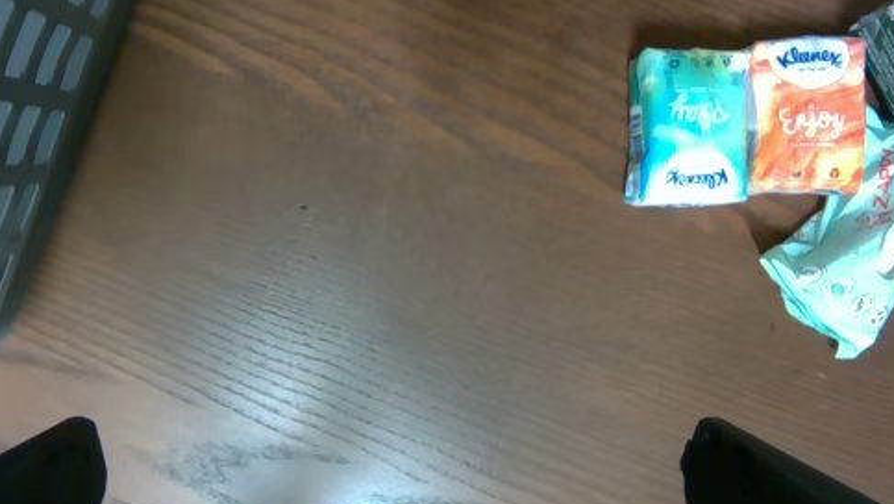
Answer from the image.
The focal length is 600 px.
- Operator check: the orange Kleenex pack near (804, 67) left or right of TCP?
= right
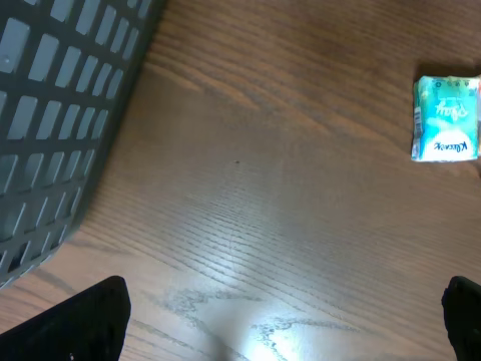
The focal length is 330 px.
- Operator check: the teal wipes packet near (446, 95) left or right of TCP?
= right
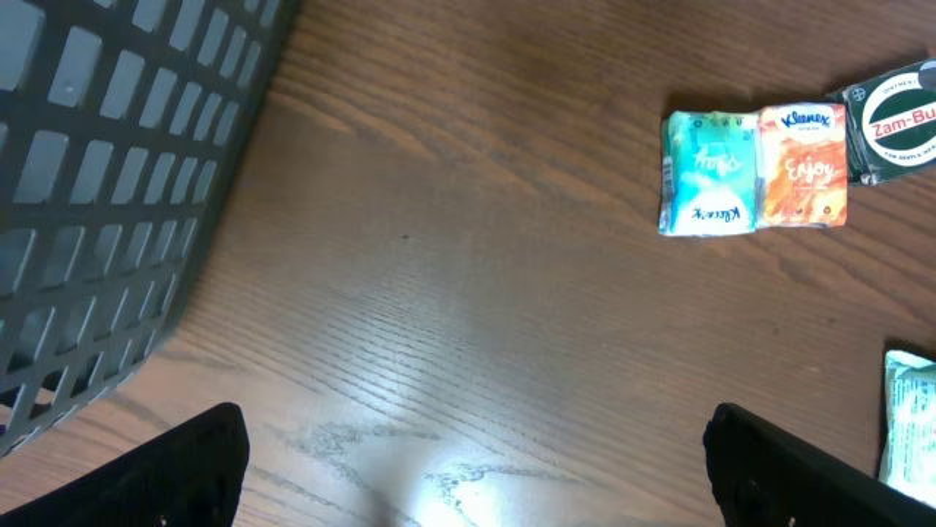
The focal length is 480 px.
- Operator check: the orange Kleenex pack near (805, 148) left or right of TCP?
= right
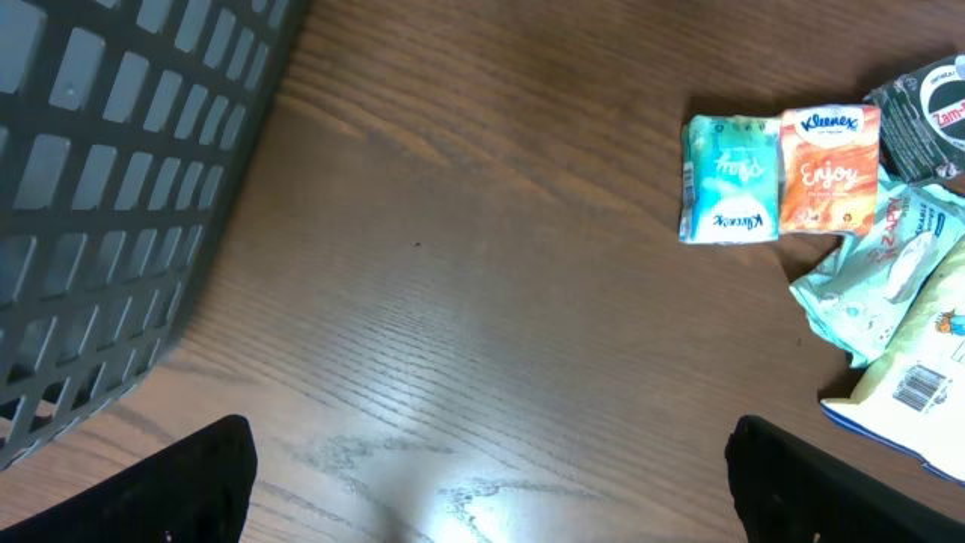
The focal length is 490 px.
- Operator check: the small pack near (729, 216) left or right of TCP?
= right
